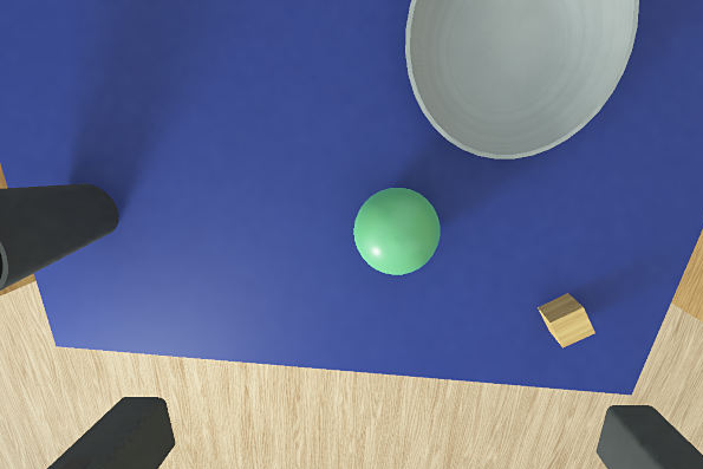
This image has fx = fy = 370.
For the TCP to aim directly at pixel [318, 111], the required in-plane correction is 2.1 inches to the left and 3.5 inches up.
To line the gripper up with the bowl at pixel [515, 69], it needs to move 3.7 inches to the right.
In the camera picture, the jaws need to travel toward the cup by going up.
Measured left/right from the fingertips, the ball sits 0.3 inches to the right.
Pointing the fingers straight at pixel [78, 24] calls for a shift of 8.9 inches to the left and 5.8 inches up.
